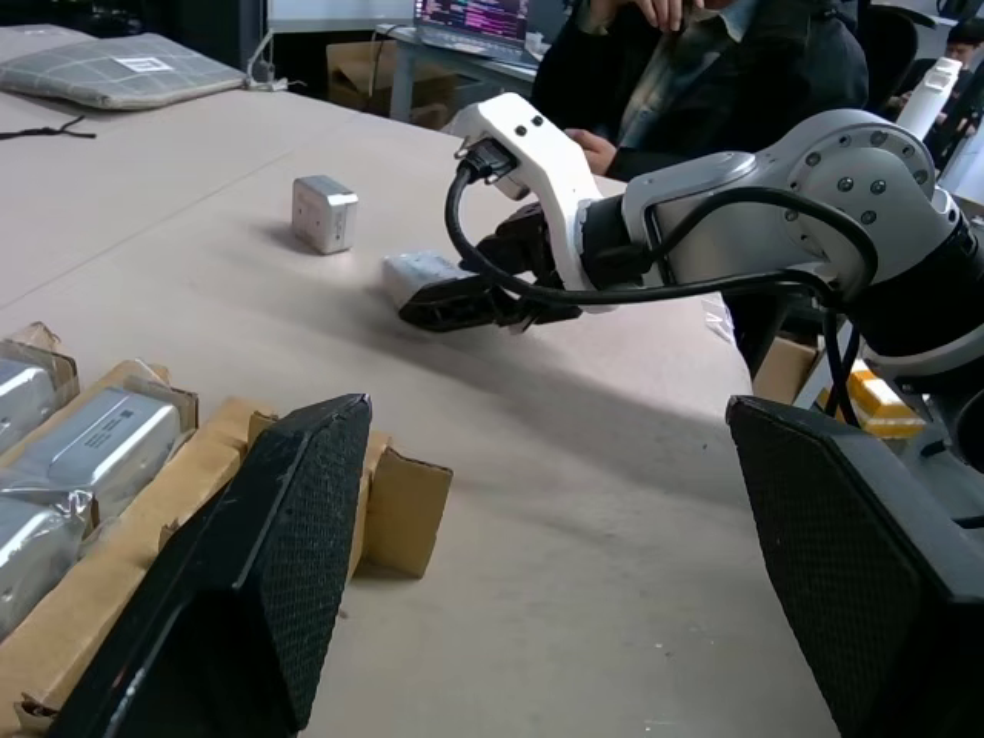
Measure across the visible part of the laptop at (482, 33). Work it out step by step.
True size ≈ 28.1 cm
Opposite edges: (418, 33), (525, 33)
Size in the image = 525 - 418 = 107 px
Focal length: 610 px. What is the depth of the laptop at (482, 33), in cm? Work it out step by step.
Depth = focal length × true size / size in the image = 610 × 28.1 / 107 = 160.2 cm
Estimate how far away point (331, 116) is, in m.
0.66
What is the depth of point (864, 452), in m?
0.07
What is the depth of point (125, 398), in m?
0.19
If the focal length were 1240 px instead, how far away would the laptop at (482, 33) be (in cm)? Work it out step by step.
Depth = focal length × true size / size in the image = 1240 × 28.1 / 107 = 325.6 cm
